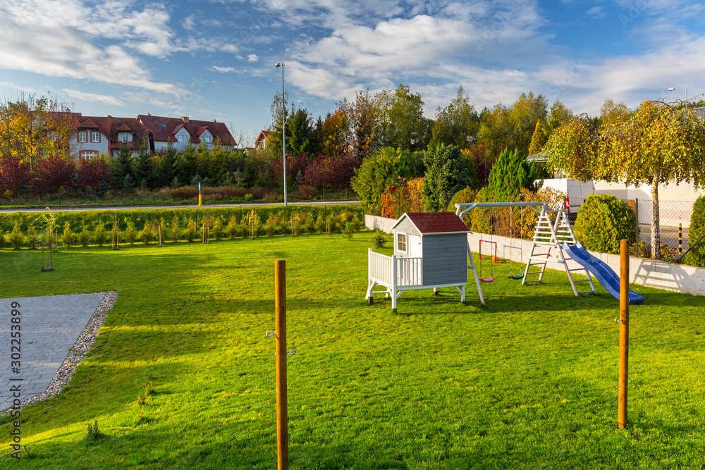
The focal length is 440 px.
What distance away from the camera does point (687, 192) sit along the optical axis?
19297mm

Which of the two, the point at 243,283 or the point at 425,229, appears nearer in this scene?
the point at 425,229

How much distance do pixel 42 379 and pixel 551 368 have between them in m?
7.00

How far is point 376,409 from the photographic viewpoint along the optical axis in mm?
4660

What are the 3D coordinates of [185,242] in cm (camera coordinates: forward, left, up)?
(2241, 860, -36)

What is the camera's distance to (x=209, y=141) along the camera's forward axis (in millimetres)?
58688

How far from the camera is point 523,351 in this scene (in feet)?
21.4

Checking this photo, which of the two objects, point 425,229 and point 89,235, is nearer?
point 425,229

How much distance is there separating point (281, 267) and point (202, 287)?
9555 mm

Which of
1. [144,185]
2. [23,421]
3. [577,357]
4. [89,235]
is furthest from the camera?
[144,185]

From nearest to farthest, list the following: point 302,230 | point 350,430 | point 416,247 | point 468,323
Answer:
point 350,430 → point 468,323 → point 416,247 → point 302,230

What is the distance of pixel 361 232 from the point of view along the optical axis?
82.2 feet

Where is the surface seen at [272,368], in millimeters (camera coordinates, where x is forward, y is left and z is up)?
(6094, 1118, -1862)

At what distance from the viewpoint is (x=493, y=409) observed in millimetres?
4633

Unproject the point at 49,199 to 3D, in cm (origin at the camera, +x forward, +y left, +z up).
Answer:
(3384, 2350, 274)

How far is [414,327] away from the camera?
800 cm

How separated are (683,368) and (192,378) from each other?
646cm

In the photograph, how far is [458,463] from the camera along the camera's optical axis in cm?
368

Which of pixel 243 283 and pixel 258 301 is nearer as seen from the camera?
pixel 258 301

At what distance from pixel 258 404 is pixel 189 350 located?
2.72 metres

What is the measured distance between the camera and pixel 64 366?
661cm

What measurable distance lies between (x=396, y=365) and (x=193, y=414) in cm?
269

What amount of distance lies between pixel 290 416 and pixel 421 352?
2.63 metres
